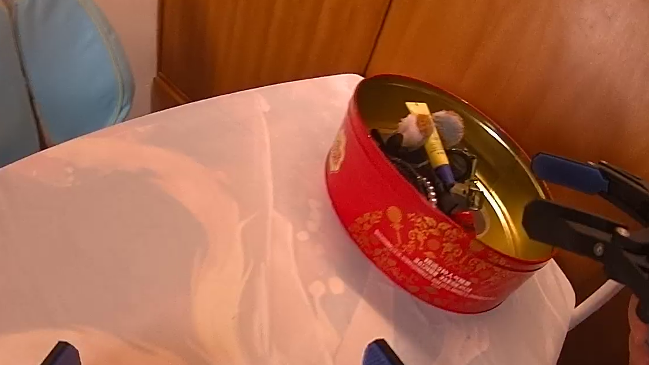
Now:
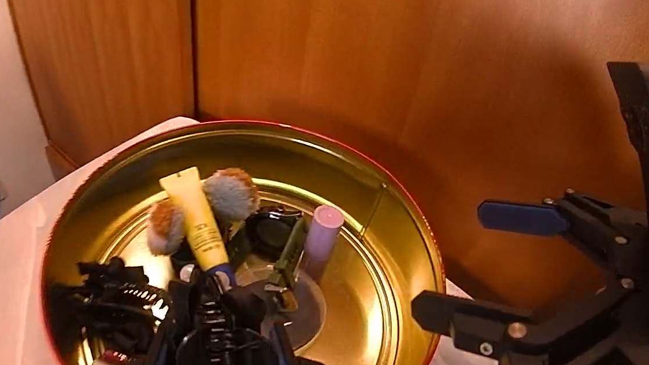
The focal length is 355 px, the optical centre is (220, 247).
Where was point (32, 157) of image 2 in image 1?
[137, 84]
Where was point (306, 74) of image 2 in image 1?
[469, 75]
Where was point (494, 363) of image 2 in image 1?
[564, 298]
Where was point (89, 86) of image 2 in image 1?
[249, 29]
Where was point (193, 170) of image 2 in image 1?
[424, 105]
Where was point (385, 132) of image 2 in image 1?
[513, 129]
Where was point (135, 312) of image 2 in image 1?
hidden
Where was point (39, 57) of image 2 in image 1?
out of view
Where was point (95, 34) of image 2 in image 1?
out of view
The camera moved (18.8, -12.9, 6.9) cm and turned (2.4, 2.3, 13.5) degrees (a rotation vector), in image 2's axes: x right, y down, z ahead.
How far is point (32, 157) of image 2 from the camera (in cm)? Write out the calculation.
In image 1: (137, 84)
Lens distortion: too large to triangulate
Estimated depth ≈ 106.9 cm
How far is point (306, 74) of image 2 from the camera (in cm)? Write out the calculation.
In image 1: (469, 75)
Lens distortion: too large to triangulate
Estimated depth ≈ 32.7 cm
